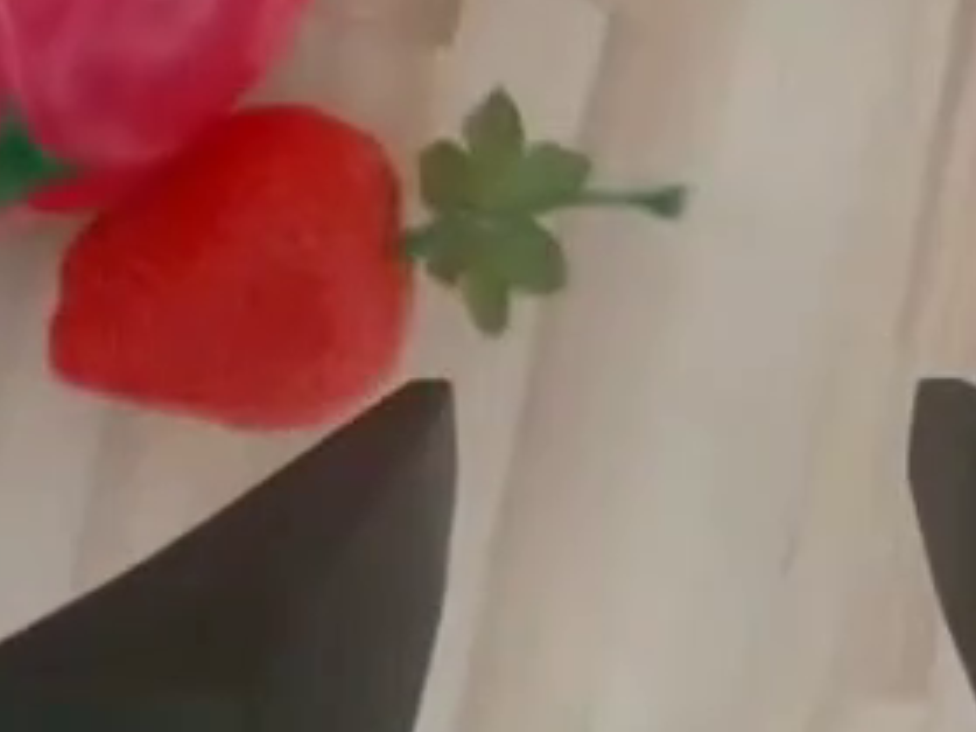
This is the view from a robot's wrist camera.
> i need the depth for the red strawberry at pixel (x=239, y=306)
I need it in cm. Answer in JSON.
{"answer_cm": 12.3}
